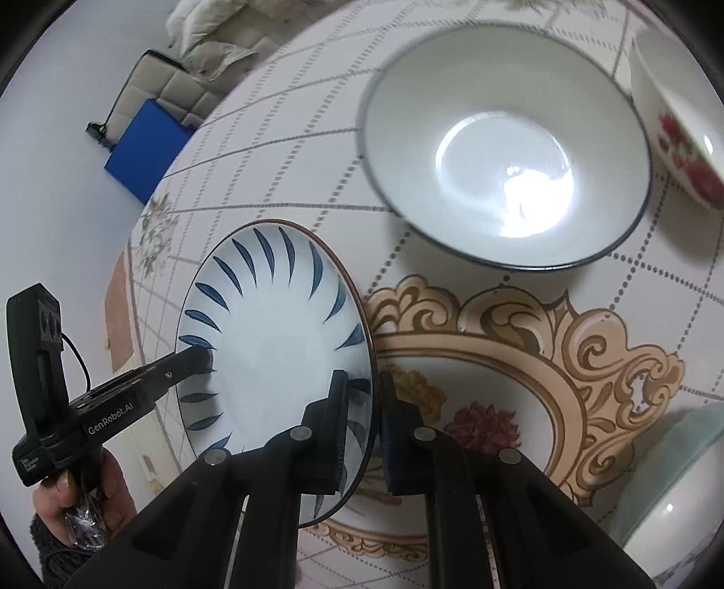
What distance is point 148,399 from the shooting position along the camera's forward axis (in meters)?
0.155

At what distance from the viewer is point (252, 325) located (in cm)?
17.9

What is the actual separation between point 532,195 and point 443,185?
4.9 cm

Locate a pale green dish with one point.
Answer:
(670, 480)

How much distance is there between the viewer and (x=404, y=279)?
15.0 centimetres

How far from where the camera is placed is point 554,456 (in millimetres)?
111

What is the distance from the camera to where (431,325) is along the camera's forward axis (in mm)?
144

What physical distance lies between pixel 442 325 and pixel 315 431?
8.7 cm

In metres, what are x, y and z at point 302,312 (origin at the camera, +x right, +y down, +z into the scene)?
(-0.032, 0.002, 0.160)

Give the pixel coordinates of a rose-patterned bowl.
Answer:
(679, 136)

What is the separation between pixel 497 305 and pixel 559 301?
0.033 metres

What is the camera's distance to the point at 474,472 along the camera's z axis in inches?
2.66

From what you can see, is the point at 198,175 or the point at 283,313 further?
the point at 198,175

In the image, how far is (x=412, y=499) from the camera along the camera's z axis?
15.3 cm

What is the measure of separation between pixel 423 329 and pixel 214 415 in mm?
180

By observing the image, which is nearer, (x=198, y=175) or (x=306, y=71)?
(x=306, y=71)

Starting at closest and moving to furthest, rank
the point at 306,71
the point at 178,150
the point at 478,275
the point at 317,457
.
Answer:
the point at 317,457
the point at 478,275
the point at 306,71
the point at 178,150

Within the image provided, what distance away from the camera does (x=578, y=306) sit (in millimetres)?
106

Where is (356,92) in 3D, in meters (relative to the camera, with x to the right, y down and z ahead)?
(-0.001, -0.153, 0.155)
